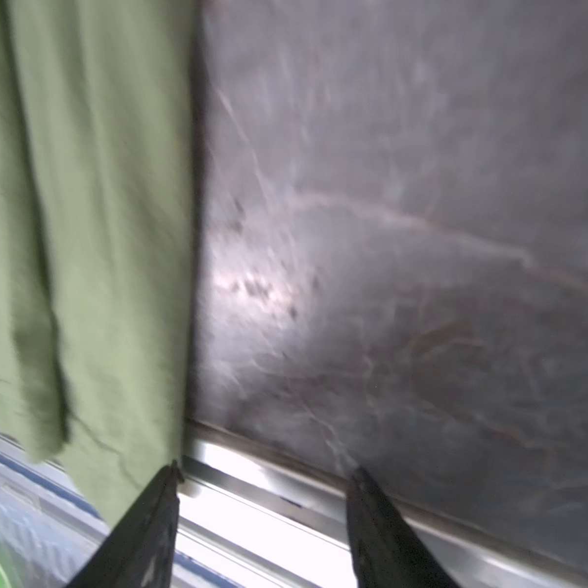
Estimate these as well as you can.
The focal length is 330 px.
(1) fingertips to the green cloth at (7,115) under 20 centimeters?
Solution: Yes.
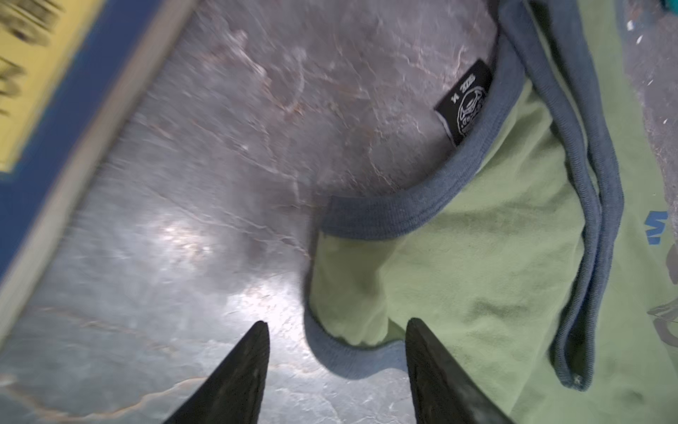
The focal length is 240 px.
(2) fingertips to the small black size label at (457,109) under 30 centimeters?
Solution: Yes.
